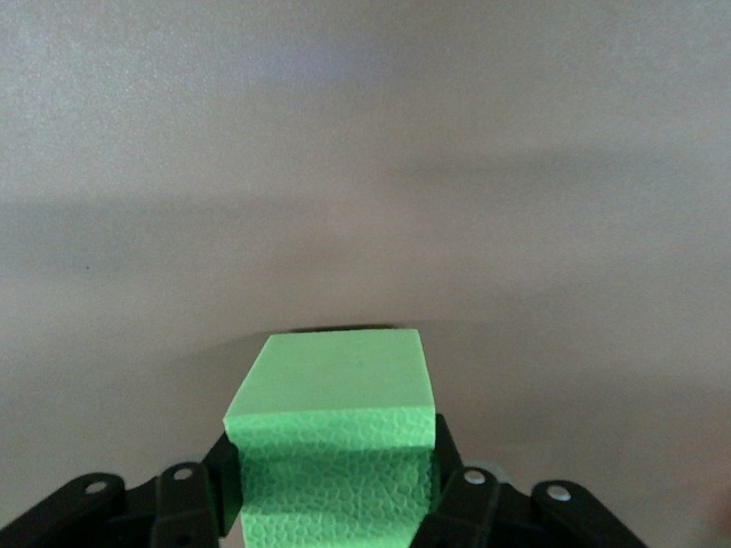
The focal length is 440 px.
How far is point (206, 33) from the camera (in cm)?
15.1
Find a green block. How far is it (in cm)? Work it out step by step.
Pixel: (328, 421)
Endpoints: (230, 438), (433, 438)
Span in the image = 433 - 230 = 203 px
True span ~ 6.0 cm
Distance = focal length * true span / span in the image = 440 * 6.0 / 203 = 13.0 cm
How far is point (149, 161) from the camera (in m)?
0.163
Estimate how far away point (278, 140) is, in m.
0.163
